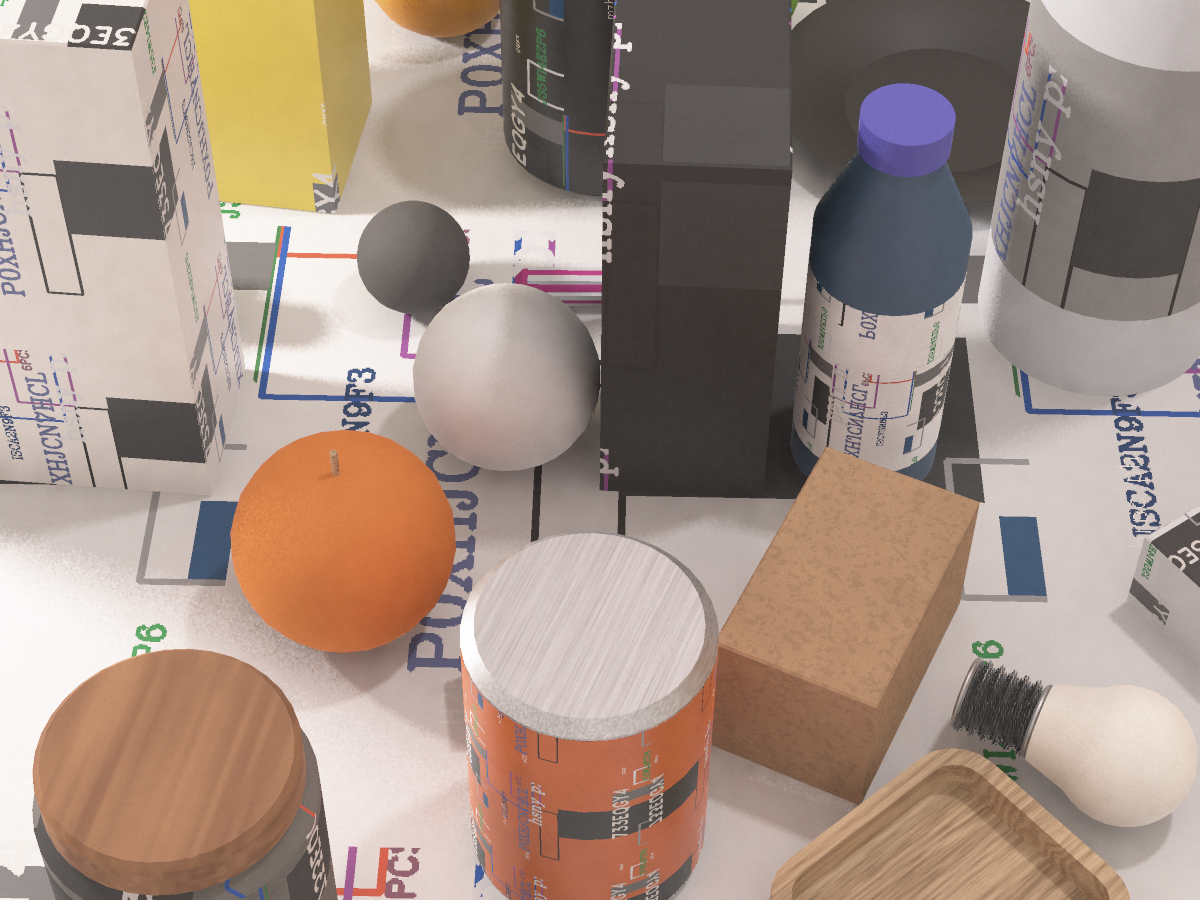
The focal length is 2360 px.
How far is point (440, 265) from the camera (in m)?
0.88
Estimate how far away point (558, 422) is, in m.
0.82
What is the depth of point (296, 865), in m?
0.64
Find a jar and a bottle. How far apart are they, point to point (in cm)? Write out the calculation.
Jar: at (180, 786), depth: about 62.3 cm
Bottle: at (884, 290), depth: about 76.6 cm
Offset across the image: about 24.7 cm
Depth offset = 76.6 - 62.3 = 14.3 cm
Straight-line distance = sqrt(offset across the image^2 + depth offset^2) = sqrt(24.7^2 + 14.3^2) = 28.5 cm
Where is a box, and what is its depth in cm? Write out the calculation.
Location: (693, 242)
Edges: (602, 245), (784, 248)
Apparent size = sqrt((784 - 602)^2 + (248 - 245)^2) = 182 px
True size: about 5.8 cm
Distance = focal length * true size / apparent size = 2360 * 5.8 / 182 = 75.2 cm
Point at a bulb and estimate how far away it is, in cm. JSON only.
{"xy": [1087, 740], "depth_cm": 73.1}
